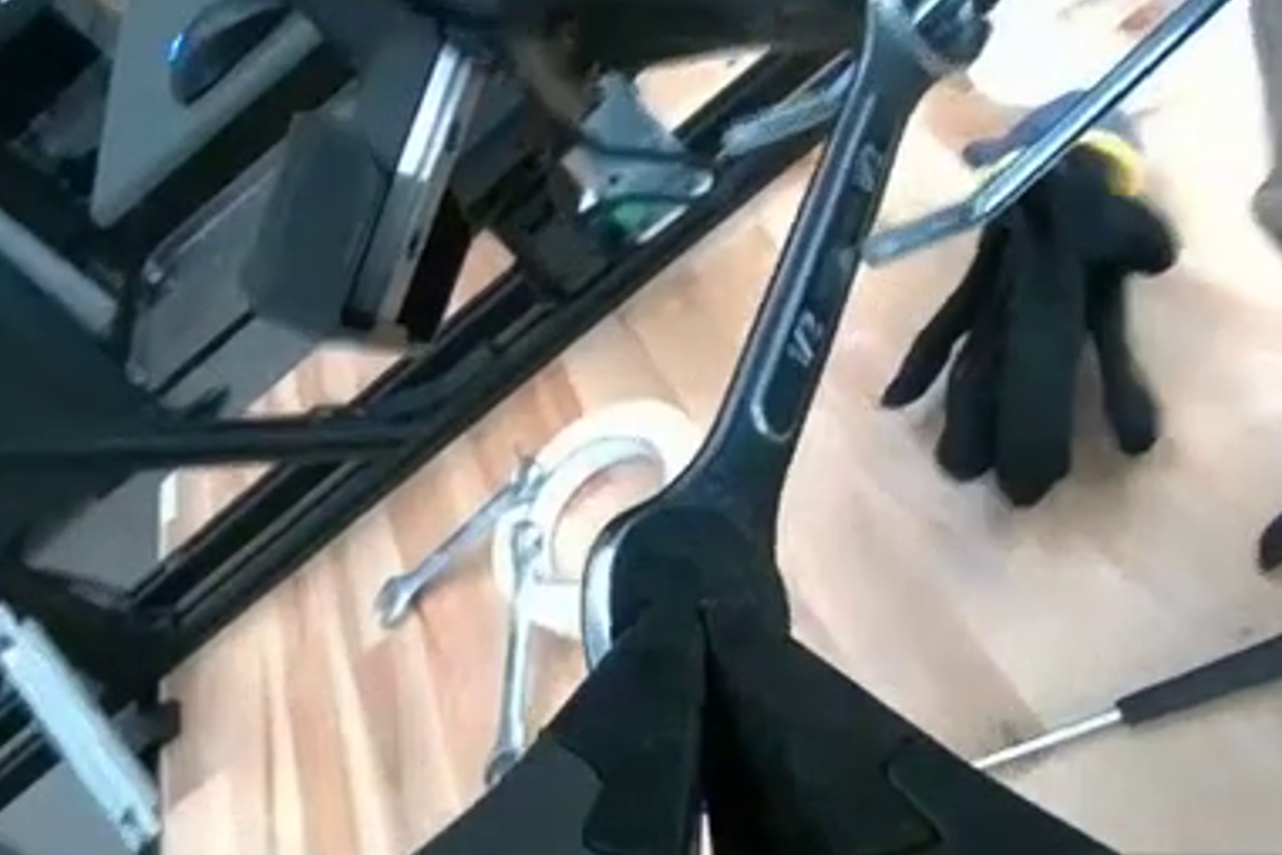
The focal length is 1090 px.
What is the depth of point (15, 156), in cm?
301.7
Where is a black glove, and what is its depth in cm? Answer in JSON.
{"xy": [1038, 318], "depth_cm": 38.3}
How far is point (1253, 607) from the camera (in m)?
0.336
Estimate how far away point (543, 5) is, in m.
0.171
